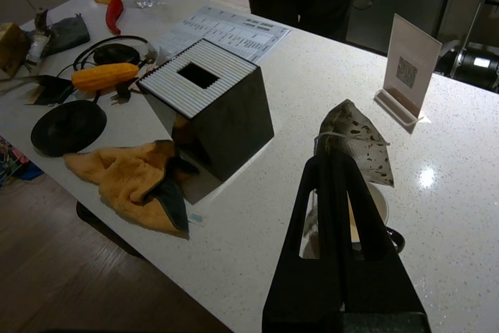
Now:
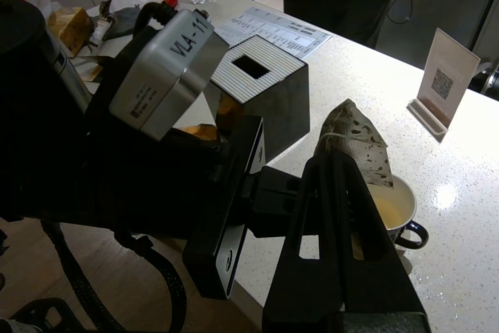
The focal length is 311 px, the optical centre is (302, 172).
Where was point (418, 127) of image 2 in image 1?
[387, 119]
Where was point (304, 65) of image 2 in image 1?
[256, 68]
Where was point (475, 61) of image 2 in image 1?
[436, 45]
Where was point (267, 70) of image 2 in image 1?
[216, 78]
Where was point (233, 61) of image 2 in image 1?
[178, 71]
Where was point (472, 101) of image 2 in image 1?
[440, 86]
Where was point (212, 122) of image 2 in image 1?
[168, 138]
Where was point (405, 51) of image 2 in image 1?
[373, 36]
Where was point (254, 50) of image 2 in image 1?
[201, 56]
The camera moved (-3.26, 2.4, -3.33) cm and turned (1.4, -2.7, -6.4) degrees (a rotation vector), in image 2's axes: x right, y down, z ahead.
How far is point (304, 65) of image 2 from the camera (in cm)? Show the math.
Match in image 1: (256, 68)
Lens distortion: small
With the camera's turn undone = (256, 68) rotated by (-1.4, 2.7, 6.4) degrees = (282, 73)
Disparity in x = 282 − 304 = -22 px
Pixels from centre = 282 − 302 = -20 px
Depth = (focal length × move right − pixels from centre × move ahead) ÷ disparity = (311 × (-3.26) − (-20) × (-3.33)) ÷ (-22) = (-1013.86 − 66.6) ÷ (-22) = -1080.46 ÷ (-22) = 49.1 cm
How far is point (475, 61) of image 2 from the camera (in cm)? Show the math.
Match in image 1: (436, 45)
Lens distortion: small
With the camera's turn undone = (436, 45) rotated by (-1.4, 2.7, 6.4) degrees = (466, 68)
Disparity in x = 466 − 475 = -9 px, too small to triangulate
Depth by eye ≈ 47.2 cm
